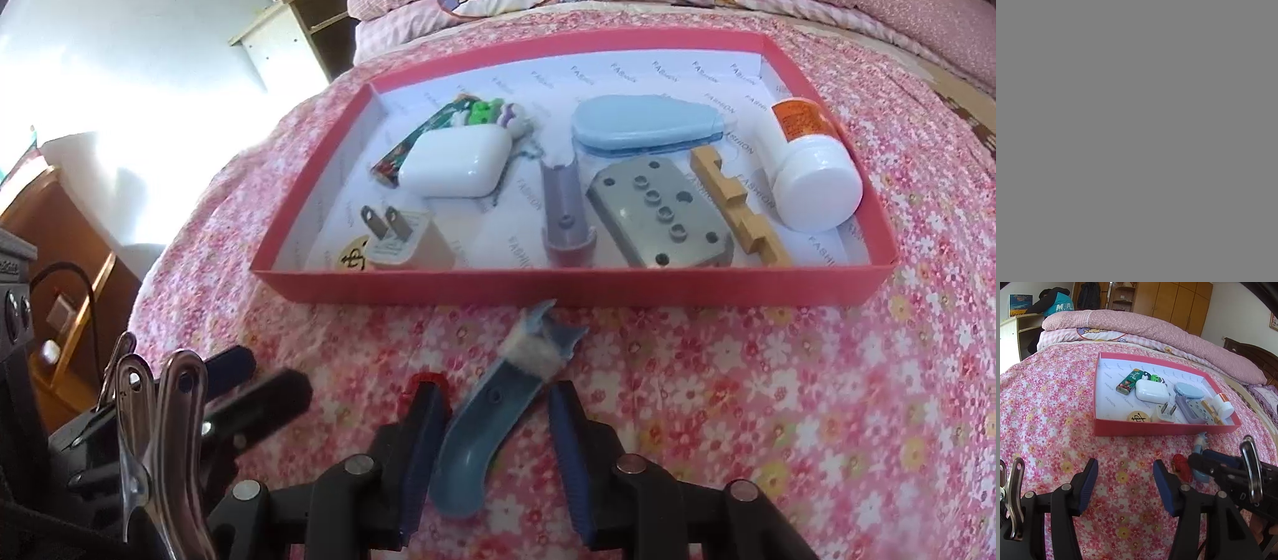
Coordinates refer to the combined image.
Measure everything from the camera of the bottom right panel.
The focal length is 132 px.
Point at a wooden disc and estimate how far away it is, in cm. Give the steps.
Pixel: (1138, 417)
Edges: (1128, 415), (1149, 416)
Size in the image = √((1149 - 1128)² + (416 - 415)²) = 21 px
Actual size ≈ 2.8 cm
Distance = focal length × actual size / size in the image = 132 × 2.8 / 21 = 17.6 cm
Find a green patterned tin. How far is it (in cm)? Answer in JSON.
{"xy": [1129, 383], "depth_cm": 20.3}
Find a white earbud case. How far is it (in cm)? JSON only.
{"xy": [1150, 390], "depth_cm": 19.1}
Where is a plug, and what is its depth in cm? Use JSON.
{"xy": [1165, 413], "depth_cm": 15.7}
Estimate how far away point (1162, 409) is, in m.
0.16
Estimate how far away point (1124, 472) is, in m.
0.14
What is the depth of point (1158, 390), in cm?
19.5
